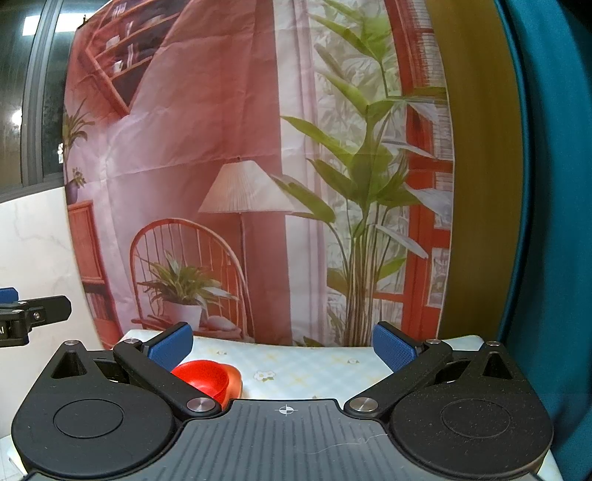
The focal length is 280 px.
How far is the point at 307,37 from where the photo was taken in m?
0.482

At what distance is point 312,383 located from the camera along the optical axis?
0.517m

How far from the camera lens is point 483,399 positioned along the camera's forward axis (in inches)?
1.92

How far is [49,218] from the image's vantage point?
0.826 metres

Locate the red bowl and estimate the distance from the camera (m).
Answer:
(205,376), 0.475 m

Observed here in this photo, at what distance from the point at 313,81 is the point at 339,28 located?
6.29 inches

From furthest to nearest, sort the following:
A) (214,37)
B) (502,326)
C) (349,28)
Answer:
(502,326) → (214,37) → (349,28)

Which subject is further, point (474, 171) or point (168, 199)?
point (168, 199)

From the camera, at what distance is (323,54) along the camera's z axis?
0.490 m

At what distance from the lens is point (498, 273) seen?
0.574 meters

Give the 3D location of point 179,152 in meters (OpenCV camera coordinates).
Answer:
(-0.269, -0.274, 0.638)

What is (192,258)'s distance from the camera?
722mm

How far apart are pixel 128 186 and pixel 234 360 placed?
575 mm

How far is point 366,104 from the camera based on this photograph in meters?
0.509

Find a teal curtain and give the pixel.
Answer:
(548, 222)

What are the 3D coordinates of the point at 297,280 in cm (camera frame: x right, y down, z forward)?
(3.3, 5.3, 67.4)

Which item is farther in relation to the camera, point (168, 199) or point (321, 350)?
point (168, 199)

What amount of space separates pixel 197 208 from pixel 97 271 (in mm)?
513

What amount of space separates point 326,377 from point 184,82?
78.6cm
